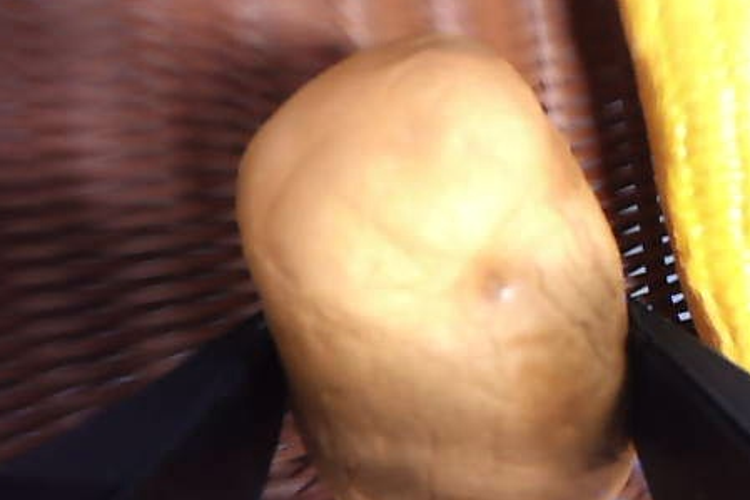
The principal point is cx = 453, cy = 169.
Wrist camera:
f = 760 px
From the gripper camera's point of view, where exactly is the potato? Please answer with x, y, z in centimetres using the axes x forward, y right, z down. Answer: (9.2, -0.3, 1.0)
